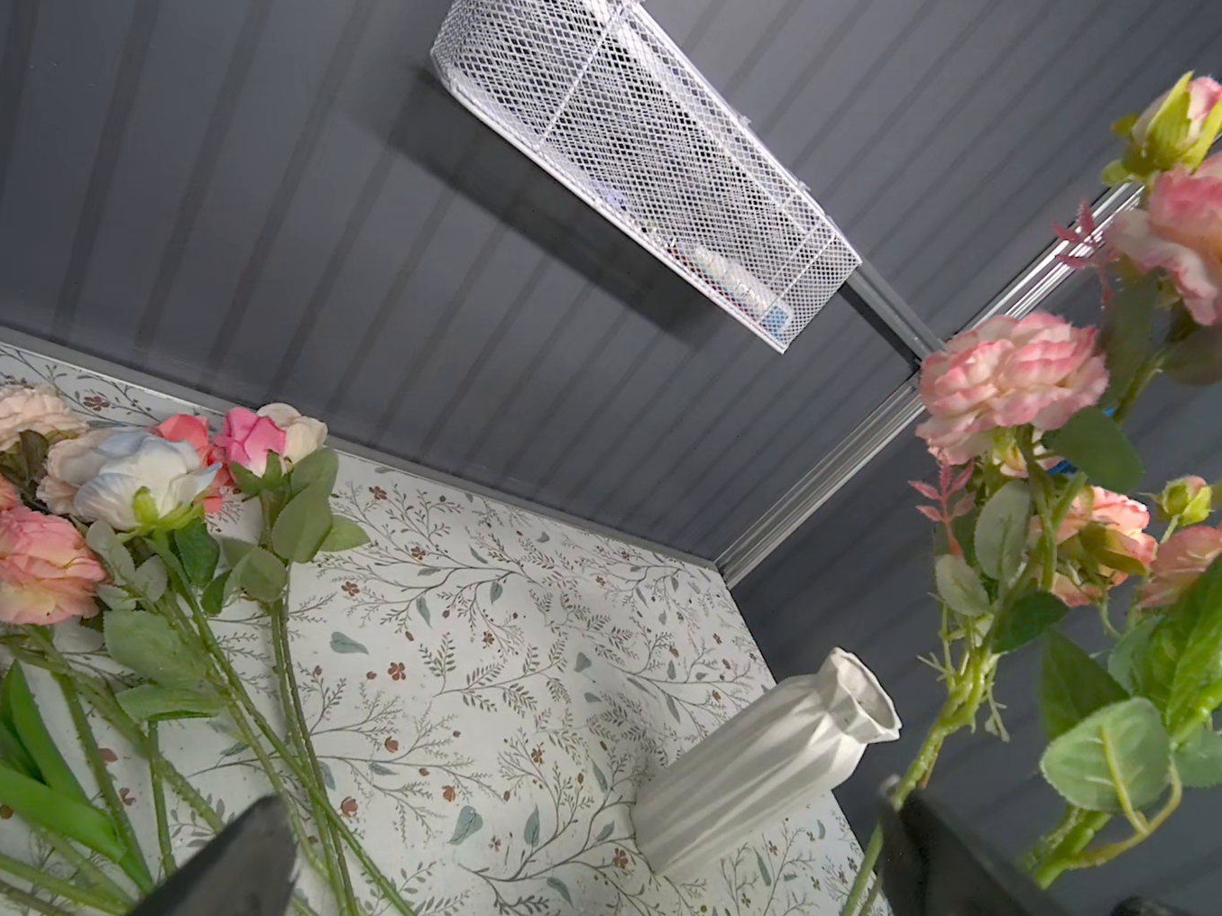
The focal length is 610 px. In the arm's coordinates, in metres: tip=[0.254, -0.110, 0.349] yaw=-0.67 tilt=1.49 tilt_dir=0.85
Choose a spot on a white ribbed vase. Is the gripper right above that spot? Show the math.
White ribbed vase: at (764, 774)
Going straight down, the gripper lands: below the image
Error right in the image ≈ 0.310 m
Error up in the image ≈ 0.232 m
Image right, in the arm's axes = (cos(yaw), sin(yaw)) = (cos(-0.67), sin(-0.67)) = (0.784, -0.621)
Image up, in the arm's axes = (-sin(yaw), cos(yaw)) = (0.621, 0.784)
Move = error right × image right + error up × image up = 0.310 × (0.784, -0.621) + 0.232 × (0.621, 0.784) = (0.387, -0.011) m
Goal = tip + move = (0.254, -0.110) + (0.387, -0.011) = (0.641, -0.121) m
Distance to move = √(0.387² + (-0.011)²) = 0.387 m
Lined up (within 0.02 m)? 0.387 ≥ 0.02, so no
